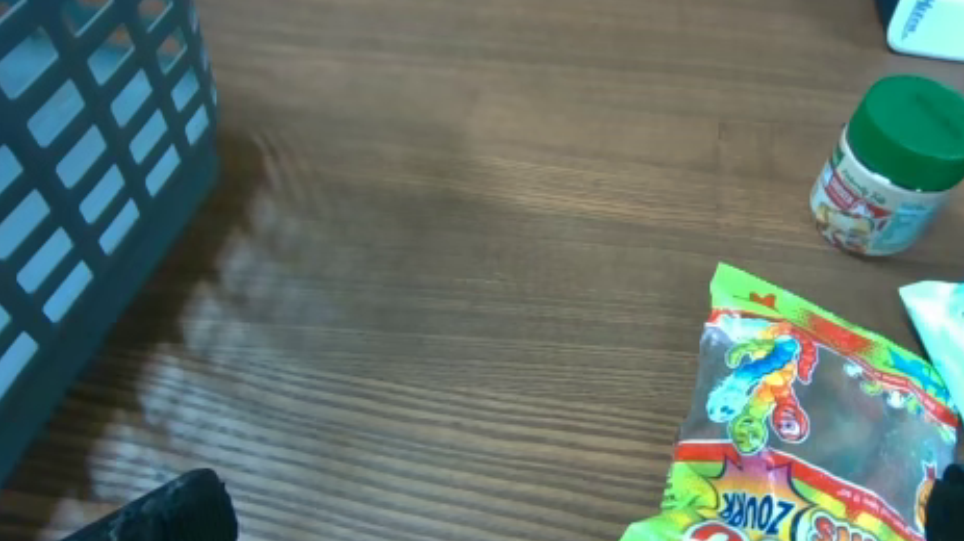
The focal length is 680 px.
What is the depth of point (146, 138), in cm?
30.8
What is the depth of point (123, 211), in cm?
29.7
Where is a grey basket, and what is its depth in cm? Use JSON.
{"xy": [67, 96], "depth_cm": 25.1}
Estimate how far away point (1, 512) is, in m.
0.27
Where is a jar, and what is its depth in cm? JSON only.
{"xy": [912, 140], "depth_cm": 33.7}
